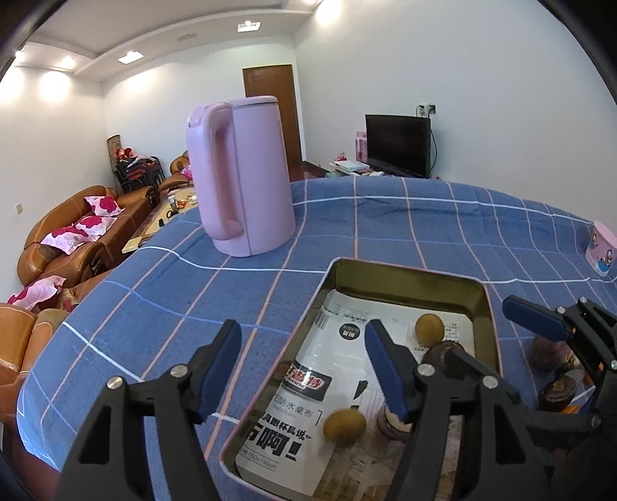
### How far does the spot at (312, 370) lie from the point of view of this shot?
0.170 m

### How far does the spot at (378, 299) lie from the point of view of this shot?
0.231 m

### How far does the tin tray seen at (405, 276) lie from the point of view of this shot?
0.204 m

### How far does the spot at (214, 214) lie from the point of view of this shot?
0.234 m

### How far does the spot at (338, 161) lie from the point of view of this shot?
2.156 m

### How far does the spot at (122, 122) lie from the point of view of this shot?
2.615 m

